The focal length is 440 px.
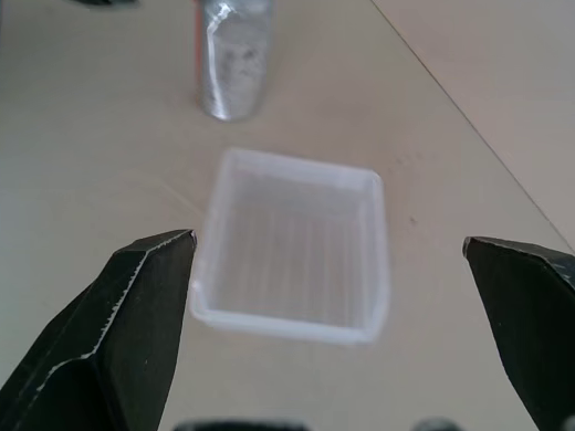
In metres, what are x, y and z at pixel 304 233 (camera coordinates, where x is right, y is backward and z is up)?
(0.012, -0.309, -0.013)

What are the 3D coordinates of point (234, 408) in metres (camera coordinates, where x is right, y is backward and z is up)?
(-0.027, -0.232, -0.101)

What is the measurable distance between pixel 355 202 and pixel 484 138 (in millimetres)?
170

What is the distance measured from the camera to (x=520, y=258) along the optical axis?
8.1 centimetres

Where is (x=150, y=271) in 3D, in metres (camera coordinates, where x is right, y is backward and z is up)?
(-0.023, -0.076, -0.010)

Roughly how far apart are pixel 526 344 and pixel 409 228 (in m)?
0.25

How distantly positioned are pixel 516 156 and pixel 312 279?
0.25m

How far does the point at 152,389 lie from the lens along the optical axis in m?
0.07

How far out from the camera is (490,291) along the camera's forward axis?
0.304 ft

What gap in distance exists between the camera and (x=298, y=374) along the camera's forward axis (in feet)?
0.81

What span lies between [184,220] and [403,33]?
362 mm

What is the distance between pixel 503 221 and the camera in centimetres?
34.6

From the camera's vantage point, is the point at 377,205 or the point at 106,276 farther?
the point at 377,205

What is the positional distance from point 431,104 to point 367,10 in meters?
0.18

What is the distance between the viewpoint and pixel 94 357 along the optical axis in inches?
2.32

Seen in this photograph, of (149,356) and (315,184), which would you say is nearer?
(149,356)

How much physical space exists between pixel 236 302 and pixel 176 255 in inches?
7.27

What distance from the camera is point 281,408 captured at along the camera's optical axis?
235 mm

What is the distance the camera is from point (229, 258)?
29.0 cm

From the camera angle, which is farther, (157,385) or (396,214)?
(396,214)

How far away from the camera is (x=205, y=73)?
33.6 centimetres
